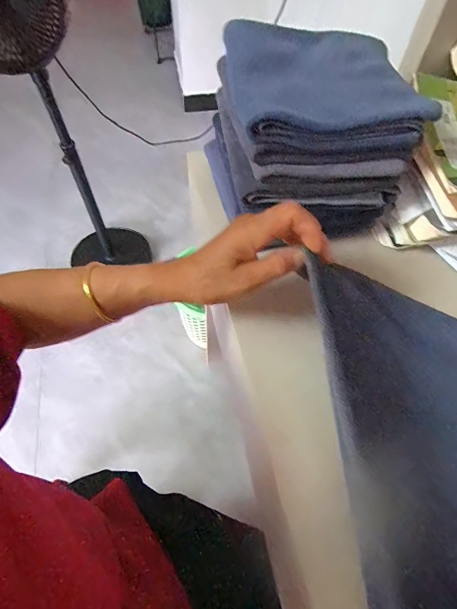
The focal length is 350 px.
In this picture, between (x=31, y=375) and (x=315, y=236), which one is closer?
(x=315, y=236)

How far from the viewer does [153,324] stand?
4.120 feet

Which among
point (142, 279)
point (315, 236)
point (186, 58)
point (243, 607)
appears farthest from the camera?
point (186, 58)

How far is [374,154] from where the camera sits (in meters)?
0.341

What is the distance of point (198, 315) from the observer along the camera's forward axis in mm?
1010

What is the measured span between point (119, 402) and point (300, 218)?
1030mm

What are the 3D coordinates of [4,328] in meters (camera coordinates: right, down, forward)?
(-0.195, 0.021, 0.304)

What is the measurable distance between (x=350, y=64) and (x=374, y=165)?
128 mm

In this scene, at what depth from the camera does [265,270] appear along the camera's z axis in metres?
0.278

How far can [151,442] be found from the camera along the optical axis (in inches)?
41.24

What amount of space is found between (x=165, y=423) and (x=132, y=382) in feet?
0.611

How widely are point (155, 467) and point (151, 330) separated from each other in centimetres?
46.1

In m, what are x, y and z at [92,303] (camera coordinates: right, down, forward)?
(-0.125, -0.001, 0.323)

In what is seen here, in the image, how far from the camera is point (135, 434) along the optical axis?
1.065 metres

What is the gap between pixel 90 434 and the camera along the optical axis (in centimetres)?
106.2

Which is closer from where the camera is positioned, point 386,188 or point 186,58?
point 386,188

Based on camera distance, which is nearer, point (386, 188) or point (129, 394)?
point (386, 188)

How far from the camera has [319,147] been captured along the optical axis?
324 millimetres

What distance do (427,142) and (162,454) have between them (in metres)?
0.981

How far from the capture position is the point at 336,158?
33.5cm

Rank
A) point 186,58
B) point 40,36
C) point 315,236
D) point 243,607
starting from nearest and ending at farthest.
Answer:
point 315,236 < point 243,607 < point 40,36 < point 186,58

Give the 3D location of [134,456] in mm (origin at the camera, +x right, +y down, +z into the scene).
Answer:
(-273, 443, 1025)

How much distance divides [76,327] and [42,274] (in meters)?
0.059
